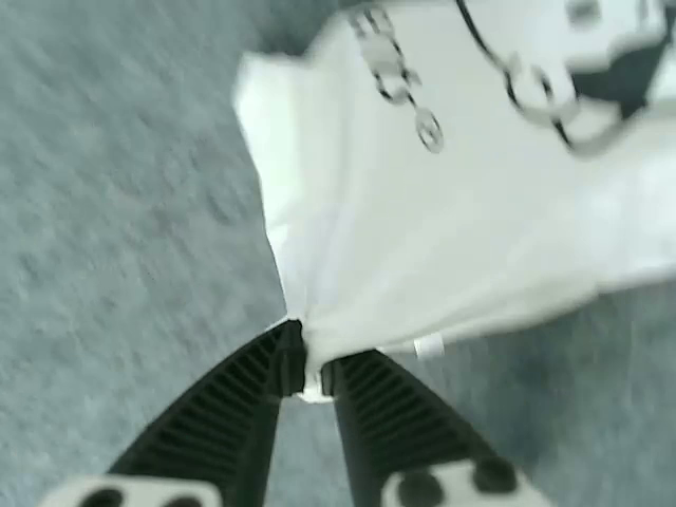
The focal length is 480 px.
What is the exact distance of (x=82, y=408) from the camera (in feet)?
0.839

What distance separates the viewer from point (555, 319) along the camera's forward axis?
0.767 feet

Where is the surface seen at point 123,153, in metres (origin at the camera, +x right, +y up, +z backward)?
(-0.098, 0.046, -0.219)

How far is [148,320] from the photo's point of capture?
241mm

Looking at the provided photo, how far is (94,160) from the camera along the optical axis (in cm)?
22.1

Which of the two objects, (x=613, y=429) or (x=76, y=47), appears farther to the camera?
(x=613, y=429)

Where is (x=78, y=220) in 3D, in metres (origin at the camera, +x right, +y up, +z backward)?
(-0.123, 0.017, -0.228)

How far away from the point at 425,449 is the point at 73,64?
217 millimetres

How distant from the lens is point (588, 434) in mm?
251

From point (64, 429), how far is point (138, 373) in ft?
0.187

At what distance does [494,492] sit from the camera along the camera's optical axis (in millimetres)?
73

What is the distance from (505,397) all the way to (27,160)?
0.853 feet

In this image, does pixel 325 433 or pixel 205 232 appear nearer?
pixel 205 232

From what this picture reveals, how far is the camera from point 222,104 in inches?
8.39

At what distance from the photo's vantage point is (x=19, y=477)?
27.0 cm

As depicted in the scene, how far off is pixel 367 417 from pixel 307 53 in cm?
16.1

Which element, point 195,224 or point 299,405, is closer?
point 195,224

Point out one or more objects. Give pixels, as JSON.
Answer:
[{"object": "white shirt", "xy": [444, 211]}]
